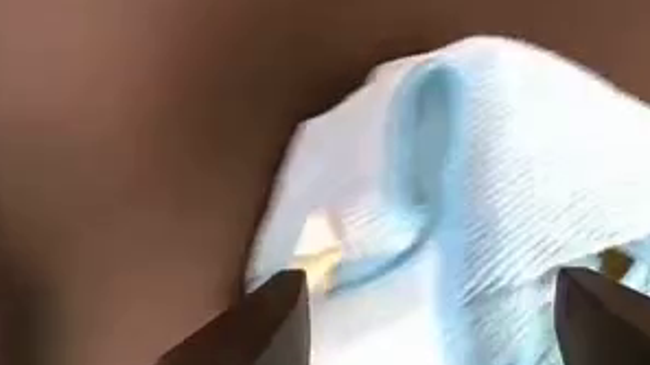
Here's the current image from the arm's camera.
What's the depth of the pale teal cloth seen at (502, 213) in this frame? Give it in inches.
around 6.7 in
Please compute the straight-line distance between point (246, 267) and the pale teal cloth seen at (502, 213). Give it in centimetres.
around 9.8 cm
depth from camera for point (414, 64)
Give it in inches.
around 6.9 in
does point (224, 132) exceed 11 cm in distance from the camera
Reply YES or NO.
YES
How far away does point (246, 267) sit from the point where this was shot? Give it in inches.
around 9.3 in
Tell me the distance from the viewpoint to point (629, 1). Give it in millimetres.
around 247 mm
